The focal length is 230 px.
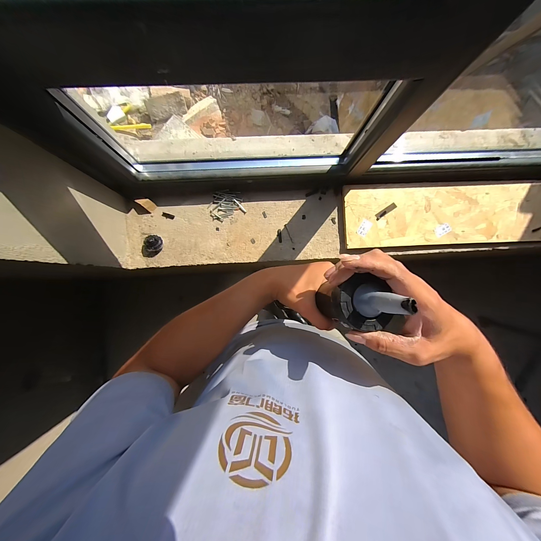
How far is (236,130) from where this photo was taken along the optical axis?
1.57m

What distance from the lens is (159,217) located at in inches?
26.63

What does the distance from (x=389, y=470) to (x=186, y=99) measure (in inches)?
74.82

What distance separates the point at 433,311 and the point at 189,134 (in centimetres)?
155.8

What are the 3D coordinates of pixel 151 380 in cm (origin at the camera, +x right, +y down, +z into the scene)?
(-14.2, 13.2, 27.5)

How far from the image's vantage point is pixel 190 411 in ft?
0.81

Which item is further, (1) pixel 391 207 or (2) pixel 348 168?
(1) pixel 391 207

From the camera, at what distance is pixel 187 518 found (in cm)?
13.6

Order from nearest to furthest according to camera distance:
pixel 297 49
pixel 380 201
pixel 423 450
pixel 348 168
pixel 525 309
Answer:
pixel 423 450, pixel 297 49, pixel 348 168, pixel 380 201, pixel 525 309

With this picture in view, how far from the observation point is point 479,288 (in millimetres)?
1544

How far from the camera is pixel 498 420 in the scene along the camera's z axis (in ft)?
0.82

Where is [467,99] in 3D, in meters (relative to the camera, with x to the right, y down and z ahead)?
(0.608, -0.529, 0.711)

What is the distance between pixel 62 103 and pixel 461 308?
214.0cm

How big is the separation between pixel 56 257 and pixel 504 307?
217.2 centimetres

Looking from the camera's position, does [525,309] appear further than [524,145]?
Yes

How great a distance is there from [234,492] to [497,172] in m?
0.97

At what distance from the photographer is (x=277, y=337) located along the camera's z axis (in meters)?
0.36

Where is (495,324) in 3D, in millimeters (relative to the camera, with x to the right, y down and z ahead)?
(1468, 349, 1498)

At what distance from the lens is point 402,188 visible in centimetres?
67.3

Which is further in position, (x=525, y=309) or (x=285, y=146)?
(x=525, y=309)

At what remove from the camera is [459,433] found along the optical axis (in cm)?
29.2

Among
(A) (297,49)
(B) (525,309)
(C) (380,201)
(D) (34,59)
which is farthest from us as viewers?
(B) (525,309)

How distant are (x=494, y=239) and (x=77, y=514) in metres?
1.00
